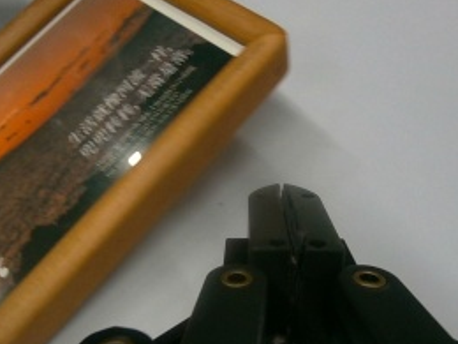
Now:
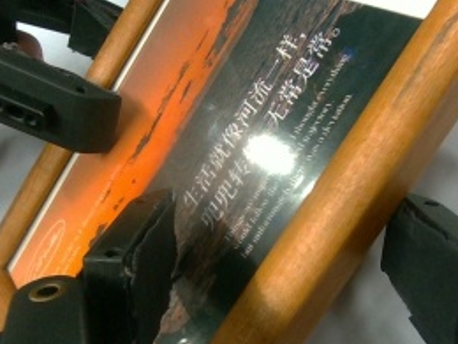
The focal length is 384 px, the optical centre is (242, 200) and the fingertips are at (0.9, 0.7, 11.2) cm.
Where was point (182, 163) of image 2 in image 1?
[72, 113]
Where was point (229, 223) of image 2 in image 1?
[101, 155]
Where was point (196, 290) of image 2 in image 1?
[68, 196]
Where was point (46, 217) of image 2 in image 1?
out of view
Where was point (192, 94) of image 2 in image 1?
[88, 69]
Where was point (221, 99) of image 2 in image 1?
[108, 76]
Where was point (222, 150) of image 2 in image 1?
[104, 109]
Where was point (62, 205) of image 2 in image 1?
out of view
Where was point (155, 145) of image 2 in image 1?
[52, 99]
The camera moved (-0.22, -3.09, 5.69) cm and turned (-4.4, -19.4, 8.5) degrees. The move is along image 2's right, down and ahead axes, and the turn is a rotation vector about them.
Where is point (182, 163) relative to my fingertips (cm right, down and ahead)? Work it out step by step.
Match in image 1: (72, 113)
Lens distortion: small
With the camera's turn undone = (72, 113) rotated by (4.4, 19.4, -8.5) degrees = (198, 106)
Disparity in y = 106 - 163 = -57 px
Pixels from centre = 106 - 200 = -94 px
Depth = (focal length × move down - pixels from centre × move ahead) / disparity = (384 × (-3.09) - (-94) × 5.69) / (-57) = (-1186.56 - (-534.86)) / (-57) = -651.7 / (-57) = 11.4 cm
Right of the camera = (x - centre x) × depth / focal length = (182 - 242) × 11.4 / 384 = -1.8 cm
Down from the camera = (y - centre y) × depth / focal length = (163 - 200) × 11.4 / 384 = -1.1 cm
Offset = (right, down, depth) - fingertips = (-1.8, -1.1, 11.4) - (0.9, 0.7, 11.2) = (-2.7, -1.8, 0.2) cm
Between the fingers? maybe
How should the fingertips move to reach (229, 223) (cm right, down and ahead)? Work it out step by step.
Match in image 1: (101, 155)
Lens distortion: small
With the camera's turn undone = (101, 155) rotated by (4.4, 19.4, -8.5) degrees = (229, 139)
Disparity in y = 139 - 223 = -84 px
Pixels from centre = 139 - 200 = -61 px
Depth = (focal length × move down - pixels from centre × move ahead) / disparity = (384 × (-3.09) - (-61) × 5.69) / (-84) = (-1186.56 - (-347.09)) / (-84) = -839.47 / (-84) = 10.0 cm
Right of the camera = (x - centre x) × depth / focal length = (229 - 242) × 10.0 / 384 = -0.3 cm
Down from the camera = (y - centre y) × depth / focal length = (223 - 200) × 10.0 / 384 = 0.6 cm
Offset = (right, down, depth) - fingertips = (-0.3, 0.6, 10.0) - (0.9, 0.7, 11.2) = (-1.2, -0.1, -1.2) cm
Between the fingers? yes
